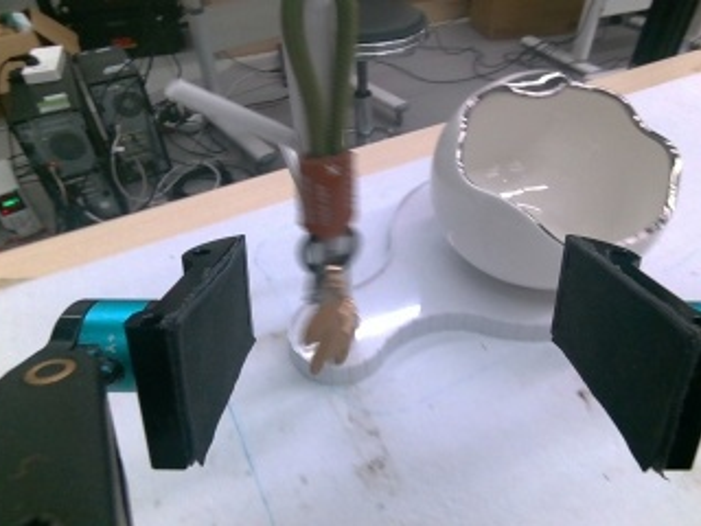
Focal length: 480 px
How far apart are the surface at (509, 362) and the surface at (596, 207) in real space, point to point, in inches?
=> 4.6 in
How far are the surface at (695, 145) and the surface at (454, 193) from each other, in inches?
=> 13.0 in
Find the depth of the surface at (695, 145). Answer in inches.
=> 17.1 in
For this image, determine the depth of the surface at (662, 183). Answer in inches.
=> 10.3 in
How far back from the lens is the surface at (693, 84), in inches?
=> 21.0 in
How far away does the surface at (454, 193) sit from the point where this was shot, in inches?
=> 10.1 in
